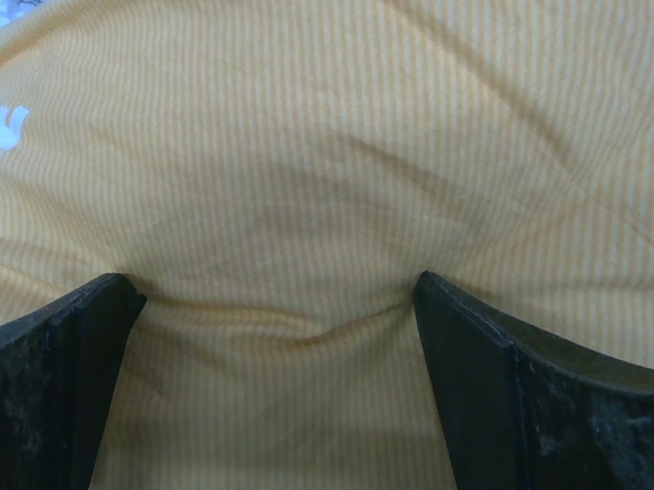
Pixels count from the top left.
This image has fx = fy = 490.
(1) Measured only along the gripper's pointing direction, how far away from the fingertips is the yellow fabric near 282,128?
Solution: 18mm
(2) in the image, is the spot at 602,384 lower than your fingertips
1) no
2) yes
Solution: 2) yes
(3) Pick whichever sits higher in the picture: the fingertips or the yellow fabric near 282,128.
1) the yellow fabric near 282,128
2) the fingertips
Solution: 1) the yellow fabric near 282,128
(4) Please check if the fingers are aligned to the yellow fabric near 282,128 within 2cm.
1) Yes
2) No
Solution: 2) No
